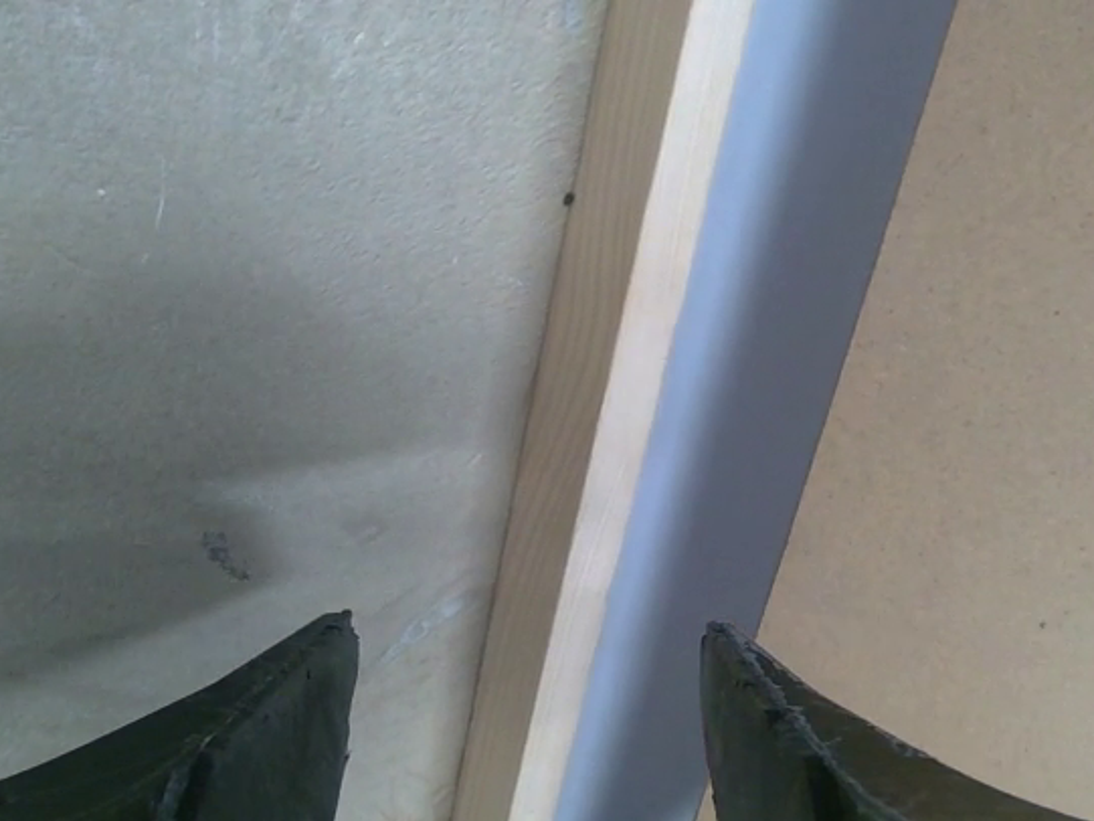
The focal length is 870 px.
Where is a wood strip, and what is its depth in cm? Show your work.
Position in the image: (577, 546)
Opposite edges: (519, 469), (631, 494)
Size in pixels = √((631 − 519)² + (494 − 469)²) = 115 px
Physical size ≈ 2.5 cm
Distance from the camera = focal length × physical size ÷ size in pixels = 870 × 2.5 ÷ 115 = 18.9 cm
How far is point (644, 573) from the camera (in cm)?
22.4
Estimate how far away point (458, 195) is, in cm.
14.7
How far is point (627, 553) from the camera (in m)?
0.21
